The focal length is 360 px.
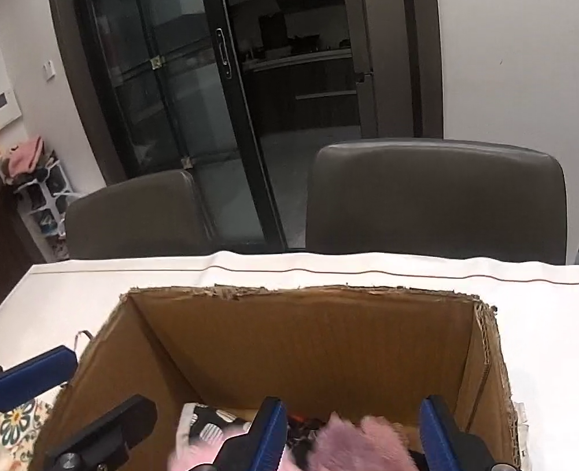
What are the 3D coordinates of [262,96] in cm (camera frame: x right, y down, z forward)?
(-29.8, -133.8, 325.6)

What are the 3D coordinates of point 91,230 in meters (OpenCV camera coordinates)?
(-0.407, -0.032, 0.652)

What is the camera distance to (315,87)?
3.053 m

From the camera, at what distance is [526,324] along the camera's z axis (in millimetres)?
295

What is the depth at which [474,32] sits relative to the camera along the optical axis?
854 millimetres

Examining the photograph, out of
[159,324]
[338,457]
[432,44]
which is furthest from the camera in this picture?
[432,44]

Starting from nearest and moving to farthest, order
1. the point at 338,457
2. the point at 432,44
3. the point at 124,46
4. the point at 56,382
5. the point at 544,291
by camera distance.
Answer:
the point at 56,382 < the point at 338,457 < the point at 544,291 < the point at 432,44 < the point at 124,46

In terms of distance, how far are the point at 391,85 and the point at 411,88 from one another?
0.080m

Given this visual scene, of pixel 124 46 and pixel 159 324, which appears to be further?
pixel 124 46

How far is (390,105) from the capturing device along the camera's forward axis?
1.295m

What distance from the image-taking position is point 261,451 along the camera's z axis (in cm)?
8.2

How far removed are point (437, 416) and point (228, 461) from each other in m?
0.061

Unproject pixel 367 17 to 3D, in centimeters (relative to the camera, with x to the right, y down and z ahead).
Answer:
(24.0, -83.6, 113.8)

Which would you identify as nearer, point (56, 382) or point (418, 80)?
point (56, 382)

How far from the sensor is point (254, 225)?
1.744 metres

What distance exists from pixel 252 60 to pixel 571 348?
3498 millimetres

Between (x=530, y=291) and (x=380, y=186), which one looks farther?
(x=380, y=186)

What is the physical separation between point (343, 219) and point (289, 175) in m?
2.142

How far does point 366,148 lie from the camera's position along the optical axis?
18.92 inches

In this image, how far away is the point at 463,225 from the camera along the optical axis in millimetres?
439

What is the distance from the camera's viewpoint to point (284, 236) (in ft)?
5.731

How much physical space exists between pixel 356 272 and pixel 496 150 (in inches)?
10.13

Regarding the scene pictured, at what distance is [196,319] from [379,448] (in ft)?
0.468
